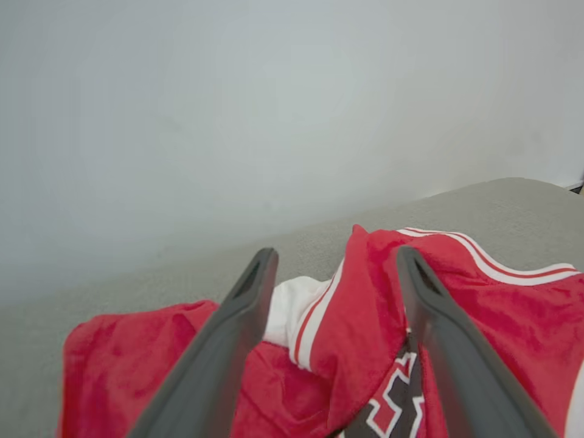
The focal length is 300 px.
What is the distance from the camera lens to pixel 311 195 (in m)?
0.614

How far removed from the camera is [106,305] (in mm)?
287

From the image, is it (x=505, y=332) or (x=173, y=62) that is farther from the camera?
(x=173, y=62)

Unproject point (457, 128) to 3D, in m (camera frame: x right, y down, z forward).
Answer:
(0.379, -0.209, 0.643)

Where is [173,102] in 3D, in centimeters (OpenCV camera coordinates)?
(-17.2, -17.0, 45.3)

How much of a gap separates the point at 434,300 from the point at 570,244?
0.375 m

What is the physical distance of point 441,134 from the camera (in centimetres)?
63.9

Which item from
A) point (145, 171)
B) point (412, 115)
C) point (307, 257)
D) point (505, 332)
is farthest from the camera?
point (412, 115)

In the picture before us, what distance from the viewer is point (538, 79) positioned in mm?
643

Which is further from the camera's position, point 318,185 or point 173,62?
point 318,185

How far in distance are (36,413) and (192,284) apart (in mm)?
138

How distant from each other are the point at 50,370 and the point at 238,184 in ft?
1.231

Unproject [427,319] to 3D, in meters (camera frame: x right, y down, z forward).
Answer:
(0.034, 0.025, 0.072)

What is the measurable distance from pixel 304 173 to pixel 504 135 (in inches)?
21.77

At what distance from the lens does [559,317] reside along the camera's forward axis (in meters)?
0.195

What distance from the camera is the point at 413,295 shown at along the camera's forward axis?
0.079 meters

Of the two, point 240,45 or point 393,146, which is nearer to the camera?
point 240,45

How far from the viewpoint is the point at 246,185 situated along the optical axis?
1.827 feet

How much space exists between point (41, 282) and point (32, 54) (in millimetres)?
356

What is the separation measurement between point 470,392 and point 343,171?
22.55 inches

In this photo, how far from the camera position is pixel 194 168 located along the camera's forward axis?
1.684 ft

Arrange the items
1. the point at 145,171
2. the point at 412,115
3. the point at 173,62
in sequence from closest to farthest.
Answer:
the point at 173,62, the point at 145,171, the point at 412,115

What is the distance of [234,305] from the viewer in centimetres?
7.9
